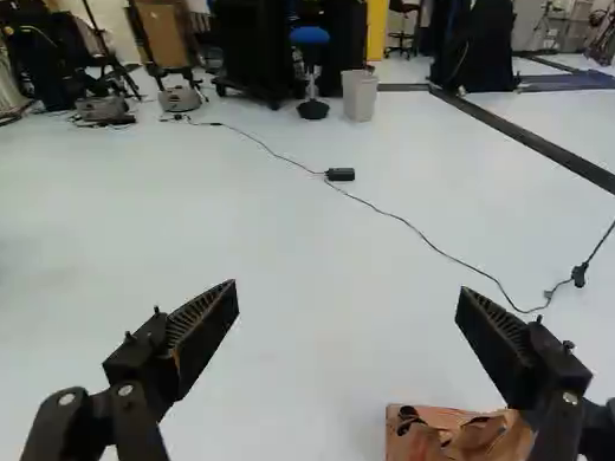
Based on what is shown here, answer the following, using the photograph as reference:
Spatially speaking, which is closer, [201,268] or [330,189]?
[201,268]

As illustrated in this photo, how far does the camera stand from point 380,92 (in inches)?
139.17

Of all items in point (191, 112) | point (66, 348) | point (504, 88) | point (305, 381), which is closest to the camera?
point (305, 381)

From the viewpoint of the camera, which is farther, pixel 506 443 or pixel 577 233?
pixel 577 233

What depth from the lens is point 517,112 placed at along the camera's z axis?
2913 mm

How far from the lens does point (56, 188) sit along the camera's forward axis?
2.011 meters

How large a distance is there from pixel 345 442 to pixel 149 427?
933mm

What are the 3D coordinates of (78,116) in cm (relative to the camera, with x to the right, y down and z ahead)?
(-219.4, -110.7, 300.3)

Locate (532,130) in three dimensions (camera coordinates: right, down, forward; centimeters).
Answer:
(225.3, -100.9, 254.7)

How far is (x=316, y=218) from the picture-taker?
5.434ft

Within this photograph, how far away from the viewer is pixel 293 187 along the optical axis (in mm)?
1916

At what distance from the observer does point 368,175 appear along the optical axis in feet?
6.547

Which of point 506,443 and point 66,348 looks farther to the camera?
point 66,348

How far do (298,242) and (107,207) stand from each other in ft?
3.877

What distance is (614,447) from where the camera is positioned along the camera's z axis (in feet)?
0.272

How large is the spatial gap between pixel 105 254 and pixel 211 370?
88.8 cm

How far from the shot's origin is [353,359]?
3.315 feet

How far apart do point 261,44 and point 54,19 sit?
208.7cm

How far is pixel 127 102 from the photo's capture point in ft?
10.927

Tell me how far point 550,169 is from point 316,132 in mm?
1958

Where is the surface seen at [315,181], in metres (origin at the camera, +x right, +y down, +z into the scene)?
(0.056, -0.340, 1.963)

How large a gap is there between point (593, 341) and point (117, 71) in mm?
4439

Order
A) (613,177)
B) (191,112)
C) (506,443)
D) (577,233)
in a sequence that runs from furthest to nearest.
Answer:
(191,112) → (613,177) → (577,233) → (506,443)
